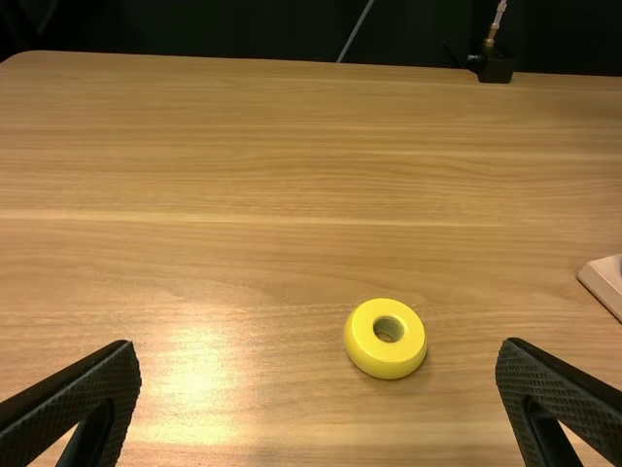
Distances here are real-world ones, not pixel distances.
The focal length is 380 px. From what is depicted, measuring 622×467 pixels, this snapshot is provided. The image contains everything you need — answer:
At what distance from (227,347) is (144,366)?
47 mm

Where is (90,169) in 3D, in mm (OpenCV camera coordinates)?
(-206, -57, 348)

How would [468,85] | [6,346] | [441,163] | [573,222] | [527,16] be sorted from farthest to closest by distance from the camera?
[527,16] → [468,85] → [441,163] → [573,222] → [6,346]

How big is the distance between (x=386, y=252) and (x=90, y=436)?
9.63 inches

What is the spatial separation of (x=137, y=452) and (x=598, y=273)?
30.3 centimetres

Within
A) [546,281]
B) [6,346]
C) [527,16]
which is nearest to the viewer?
[6,346]

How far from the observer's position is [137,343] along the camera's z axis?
0.739 ft

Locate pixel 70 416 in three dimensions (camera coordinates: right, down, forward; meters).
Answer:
(-0.039, 0.030, 0.061)

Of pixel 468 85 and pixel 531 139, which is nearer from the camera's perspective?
pixel 531 139

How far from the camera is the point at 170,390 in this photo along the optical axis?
20.6 centimetres

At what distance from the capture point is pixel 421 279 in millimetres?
272

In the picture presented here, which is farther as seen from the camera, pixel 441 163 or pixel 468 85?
pixel 468 85

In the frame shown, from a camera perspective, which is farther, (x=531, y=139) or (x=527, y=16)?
(x=527, y=16)

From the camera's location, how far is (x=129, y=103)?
443 mm

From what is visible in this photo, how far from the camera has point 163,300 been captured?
249 mm

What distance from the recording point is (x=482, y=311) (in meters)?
0.25

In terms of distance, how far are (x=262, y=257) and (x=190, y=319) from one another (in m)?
0.07

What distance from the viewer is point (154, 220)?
30.2 centimetres

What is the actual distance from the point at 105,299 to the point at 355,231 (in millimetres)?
185

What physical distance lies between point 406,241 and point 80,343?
233mm

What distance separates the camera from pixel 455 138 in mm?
422

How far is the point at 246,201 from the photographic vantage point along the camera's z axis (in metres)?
0.33

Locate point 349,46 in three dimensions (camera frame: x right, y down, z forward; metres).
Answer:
(0.054, -0.287, 0.586)
